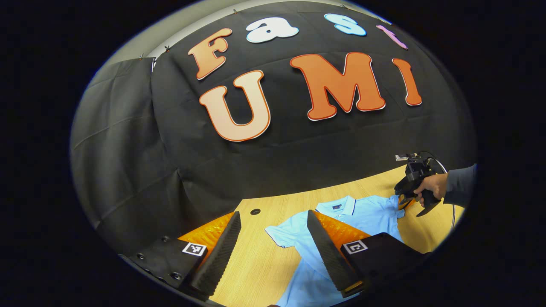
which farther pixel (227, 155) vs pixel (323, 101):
pixel (227, 155)
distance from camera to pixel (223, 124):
602 millimetres
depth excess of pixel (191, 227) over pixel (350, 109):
109 millimetres
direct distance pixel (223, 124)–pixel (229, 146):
132 millimetres
